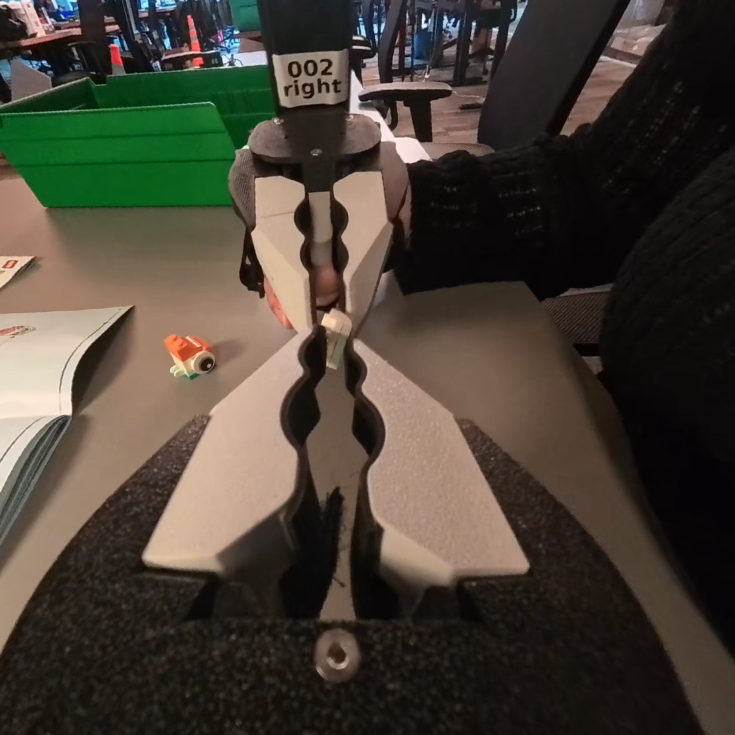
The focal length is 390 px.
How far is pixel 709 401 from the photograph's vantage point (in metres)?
0.15

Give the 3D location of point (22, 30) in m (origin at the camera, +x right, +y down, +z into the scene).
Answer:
(-2.758, -2.675, 3.002)

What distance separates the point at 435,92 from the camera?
1.06m

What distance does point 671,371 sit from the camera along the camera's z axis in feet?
0.57

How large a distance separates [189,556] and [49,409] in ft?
0.76

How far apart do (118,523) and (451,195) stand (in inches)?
11.95

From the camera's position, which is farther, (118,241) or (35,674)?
(118,241)

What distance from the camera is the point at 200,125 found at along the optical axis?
0.38 metres

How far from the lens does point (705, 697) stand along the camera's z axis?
0.14m

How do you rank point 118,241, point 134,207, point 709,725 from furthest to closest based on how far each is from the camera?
point 134,207 → point 118,241 → point 709,725

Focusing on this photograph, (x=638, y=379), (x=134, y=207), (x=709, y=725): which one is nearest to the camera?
(x=709, y=725)

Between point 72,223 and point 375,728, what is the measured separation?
0.56 metres

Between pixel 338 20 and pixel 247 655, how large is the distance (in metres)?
0.25

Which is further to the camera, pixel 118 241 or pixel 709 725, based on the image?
pixel 118 241

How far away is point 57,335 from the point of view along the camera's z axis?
0.26 metres

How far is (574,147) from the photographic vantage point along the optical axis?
12.99 inches

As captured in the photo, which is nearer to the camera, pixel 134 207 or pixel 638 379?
pixel 638 379

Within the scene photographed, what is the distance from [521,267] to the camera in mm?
328

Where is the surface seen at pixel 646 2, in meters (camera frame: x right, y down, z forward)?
(2.735, -3.622, 4.361)

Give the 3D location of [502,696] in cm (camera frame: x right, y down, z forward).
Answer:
(1.6, 3.9, 4.6)

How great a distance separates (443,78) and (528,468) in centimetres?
556.3

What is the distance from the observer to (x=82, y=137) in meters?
0.40

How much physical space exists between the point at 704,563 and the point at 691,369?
7.3 centimetres
